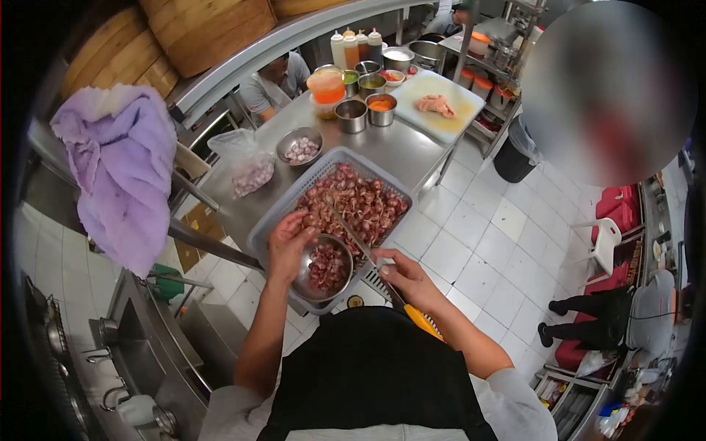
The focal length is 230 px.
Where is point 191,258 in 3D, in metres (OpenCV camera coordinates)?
(-1.403, 0.223, 1.520)

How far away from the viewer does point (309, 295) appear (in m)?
0.565

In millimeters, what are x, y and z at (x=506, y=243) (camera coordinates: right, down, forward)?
(1091, 80, 1388)

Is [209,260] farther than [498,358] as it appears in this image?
Yes

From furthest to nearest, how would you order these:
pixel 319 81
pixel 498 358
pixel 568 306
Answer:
1. pixel 568 306
2. pixel 319 81
3. pixel 498 358

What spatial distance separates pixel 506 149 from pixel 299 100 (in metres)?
1.522

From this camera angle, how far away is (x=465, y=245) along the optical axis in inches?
57.41

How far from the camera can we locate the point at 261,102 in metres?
0.952

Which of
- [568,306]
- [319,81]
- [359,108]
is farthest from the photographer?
[568,306]

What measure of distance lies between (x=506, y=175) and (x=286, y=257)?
5.844 ft

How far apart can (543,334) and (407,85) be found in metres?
1.795

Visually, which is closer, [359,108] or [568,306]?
[359,108]

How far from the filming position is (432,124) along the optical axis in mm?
780

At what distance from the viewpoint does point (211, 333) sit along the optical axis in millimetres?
984

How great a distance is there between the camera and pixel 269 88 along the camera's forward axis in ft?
3.062

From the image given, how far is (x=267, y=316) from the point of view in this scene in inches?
15.33

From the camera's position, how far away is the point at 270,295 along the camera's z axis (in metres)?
0.398

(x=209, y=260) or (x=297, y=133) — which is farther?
(x=209, y=260)

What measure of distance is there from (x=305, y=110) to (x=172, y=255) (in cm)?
167.3

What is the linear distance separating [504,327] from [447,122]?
4.473 feet

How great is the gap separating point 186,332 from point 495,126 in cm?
255.3

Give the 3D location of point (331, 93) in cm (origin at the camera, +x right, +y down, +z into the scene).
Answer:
(-9.4, -50.8, 70.6)

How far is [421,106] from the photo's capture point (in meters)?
0.757
